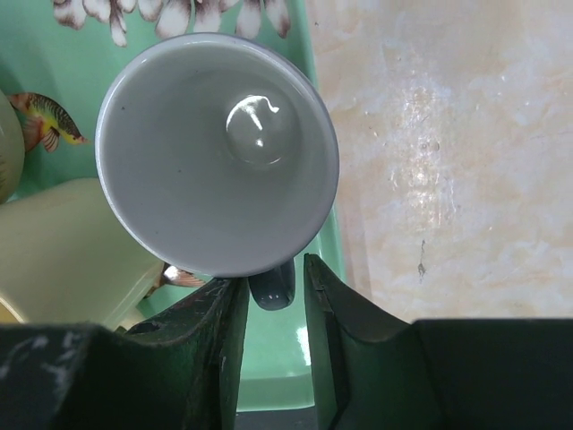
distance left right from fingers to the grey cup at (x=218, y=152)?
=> left by 0.9 in
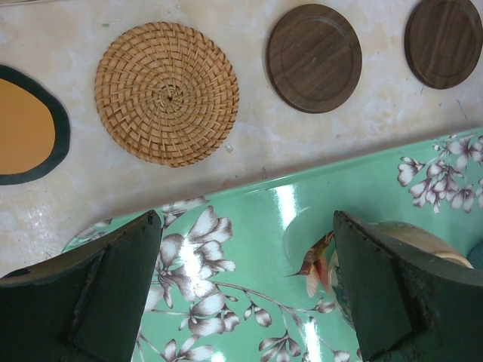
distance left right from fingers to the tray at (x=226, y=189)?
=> left by 0.6 in
